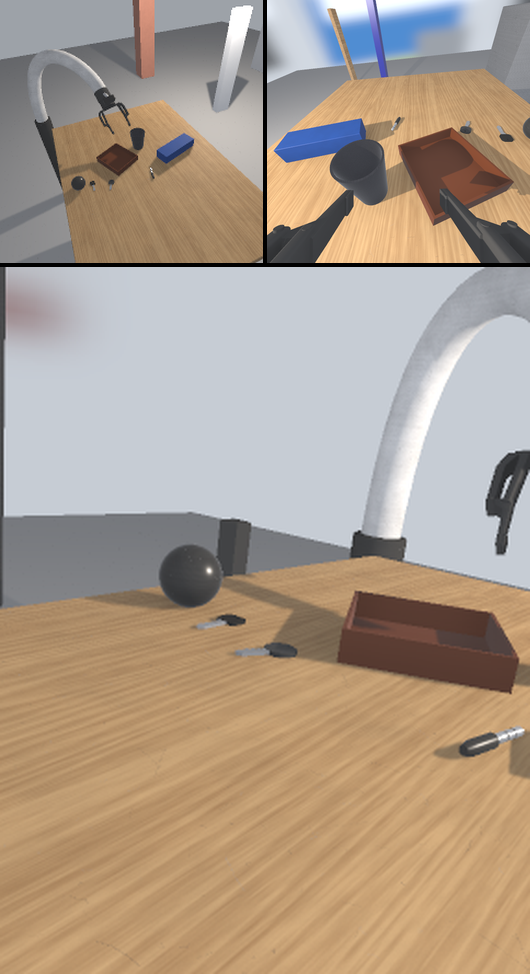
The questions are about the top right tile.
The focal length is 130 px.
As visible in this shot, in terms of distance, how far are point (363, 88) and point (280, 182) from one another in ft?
1.523

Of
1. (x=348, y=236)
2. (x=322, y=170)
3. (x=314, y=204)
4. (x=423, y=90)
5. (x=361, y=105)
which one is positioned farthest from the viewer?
(x=423, y=90)

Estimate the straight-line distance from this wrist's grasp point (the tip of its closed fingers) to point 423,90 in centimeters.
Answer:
46.4

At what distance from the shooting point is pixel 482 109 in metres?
0.375

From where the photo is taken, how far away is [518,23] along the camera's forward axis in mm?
1219

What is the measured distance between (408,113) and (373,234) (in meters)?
0.303

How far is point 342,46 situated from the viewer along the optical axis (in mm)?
2321

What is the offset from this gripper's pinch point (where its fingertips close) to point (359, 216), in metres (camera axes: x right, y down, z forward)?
(-0.057, 0.066, 0.074)

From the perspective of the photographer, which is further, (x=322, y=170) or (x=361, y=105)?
(x=361, y=105)

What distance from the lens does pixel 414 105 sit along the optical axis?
1.437ft

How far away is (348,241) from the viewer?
179 millimetres

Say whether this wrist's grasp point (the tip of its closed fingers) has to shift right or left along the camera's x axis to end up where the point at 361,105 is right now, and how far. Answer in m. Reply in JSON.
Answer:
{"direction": "left", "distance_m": 0.132}

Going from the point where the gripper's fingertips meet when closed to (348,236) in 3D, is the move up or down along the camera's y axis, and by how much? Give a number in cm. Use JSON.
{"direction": "down", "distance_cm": 8.2}

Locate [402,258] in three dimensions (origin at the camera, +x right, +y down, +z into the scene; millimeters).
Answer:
(5, 153, 160)

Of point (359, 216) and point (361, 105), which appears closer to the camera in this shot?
point (359, 216)

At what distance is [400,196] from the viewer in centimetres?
21.6

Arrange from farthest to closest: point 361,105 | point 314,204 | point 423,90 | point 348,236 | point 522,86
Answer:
point 522,86 → point 423,90 → point 361,105 → point 314,204 → point 348,236

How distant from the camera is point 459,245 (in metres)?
0.162

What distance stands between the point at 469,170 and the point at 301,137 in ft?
1.182

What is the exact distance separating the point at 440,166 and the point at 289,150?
1.042 ft

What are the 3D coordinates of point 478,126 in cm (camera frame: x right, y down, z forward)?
(19.6, -1.2, 32.2)

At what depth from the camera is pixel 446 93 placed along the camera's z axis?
0.478m

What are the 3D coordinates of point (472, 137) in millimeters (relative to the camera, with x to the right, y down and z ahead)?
(167, 14, 296)

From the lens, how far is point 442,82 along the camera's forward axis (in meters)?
0.558

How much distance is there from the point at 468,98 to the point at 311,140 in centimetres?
46.3

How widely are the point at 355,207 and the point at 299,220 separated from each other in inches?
3.51
